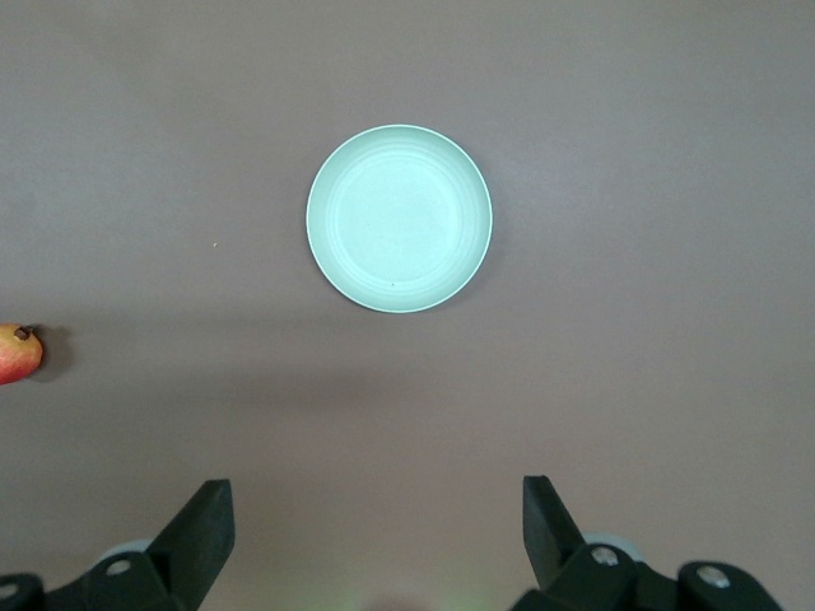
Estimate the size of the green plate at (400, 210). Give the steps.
Physical size ≈ 22.7 cm
Edges: (399, 125), (399, 312)
Size in pixels = 312 − 125 = 187 px
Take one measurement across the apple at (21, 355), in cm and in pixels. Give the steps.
Physical size ≈ 6.7 cm
Edges: (21, 325), (21, 378)
Size in pixels = 378 − 325 = 53 px
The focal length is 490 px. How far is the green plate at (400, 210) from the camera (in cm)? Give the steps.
Distance = focal length × physical size ÷ size in pixels = 490 × 22.7 ÷ 187 = 59.5 cm
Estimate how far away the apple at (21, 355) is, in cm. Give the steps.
Distance = focal length × physical size ÷ size in pixels = 490 × 6.7 ÷ 53 = 61.9 cm
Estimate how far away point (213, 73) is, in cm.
59.6
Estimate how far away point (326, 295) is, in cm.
63.3
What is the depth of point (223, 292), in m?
0.634
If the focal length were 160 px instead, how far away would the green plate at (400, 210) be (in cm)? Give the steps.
Distance = focal length × physical size ÷ size in pixels = 160 × 22.7 ÷ 187 = 19.4 cm
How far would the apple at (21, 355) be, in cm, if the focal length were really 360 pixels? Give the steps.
Distance = focal length × physical size ÷ size in pixels = 360 × 6.7 ÷ 53 = 45.5 cm
